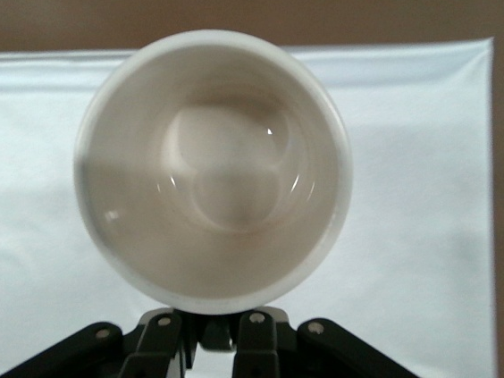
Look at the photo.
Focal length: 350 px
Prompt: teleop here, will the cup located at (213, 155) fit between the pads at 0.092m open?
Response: no

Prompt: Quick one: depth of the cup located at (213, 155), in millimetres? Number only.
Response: 192

